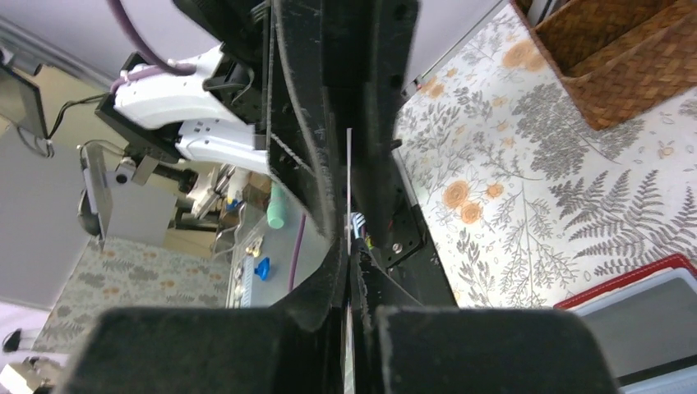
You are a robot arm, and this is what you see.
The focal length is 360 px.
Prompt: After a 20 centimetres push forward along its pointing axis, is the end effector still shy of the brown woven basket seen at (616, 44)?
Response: yes

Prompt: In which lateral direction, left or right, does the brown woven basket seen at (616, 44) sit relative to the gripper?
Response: right

